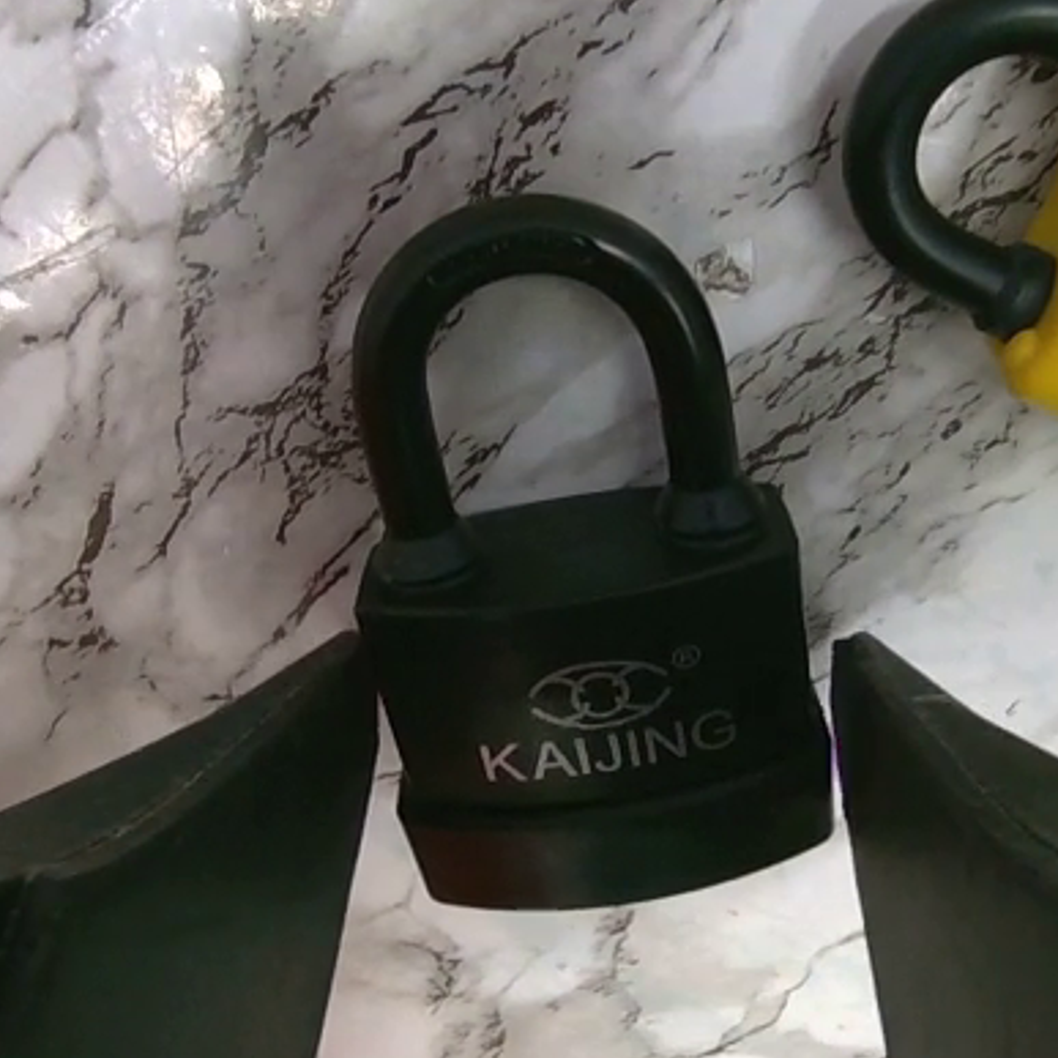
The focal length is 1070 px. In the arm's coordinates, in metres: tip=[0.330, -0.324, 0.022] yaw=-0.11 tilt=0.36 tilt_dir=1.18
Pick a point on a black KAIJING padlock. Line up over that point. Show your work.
Black KAIJING padlock: pixel (594, 657)
Spot straight below the gripper: (606, 656)
Gap right in the picture ≈ -0.003 m
Gap up in the picture ≈ 0.016 m
Picture right, in the arm's axes = (cos(yaw), sin(yaw)) = (cos(-0.11), sin(-0.11)) = (0.994, -0.110)
Picture up, in the arm's axes = (-sin(yaw), cos(yaw)) = (0.110, 0.994)
Move = gap right * picture right + gap up * picture up = -0.003 * (0.994, -0.110) + 0.016 * (0.110, 0.994) = (-0.001, 0.016) m
New position = tip + move = (0.330, -0.324) + (-0.001, 0.016) = (0.329, -0.308) m
Length of the move = sqrt((-0.001)^2 + 0.016^2) = 0.016 m
Lined up already (within 0.02 m)? 0.016 < 0.02, so yes
